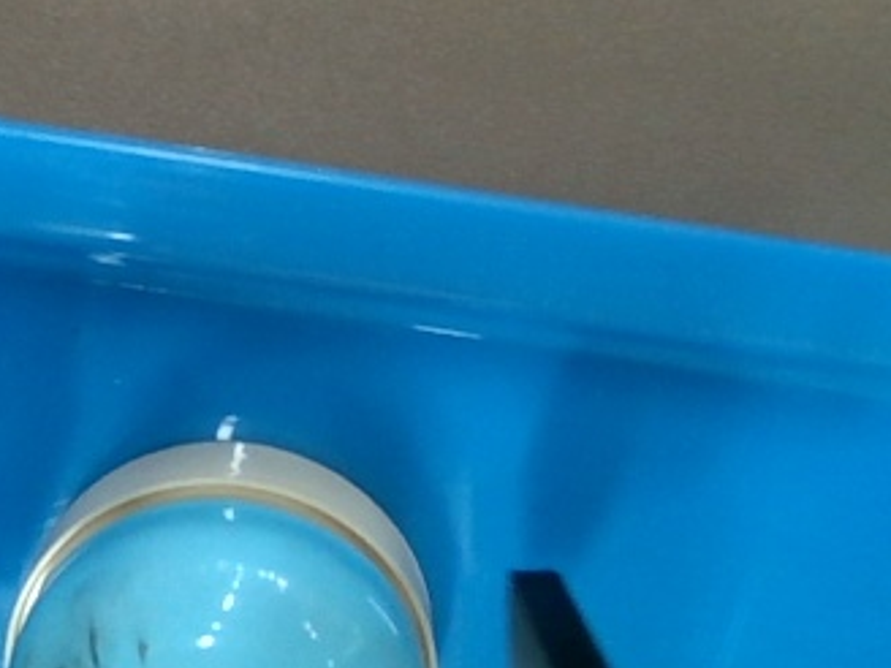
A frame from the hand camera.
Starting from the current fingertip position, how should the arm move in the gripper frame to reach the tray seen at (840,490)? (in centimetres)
9.5 cm to the right, 1.8 cm up and 0.3 cm back.
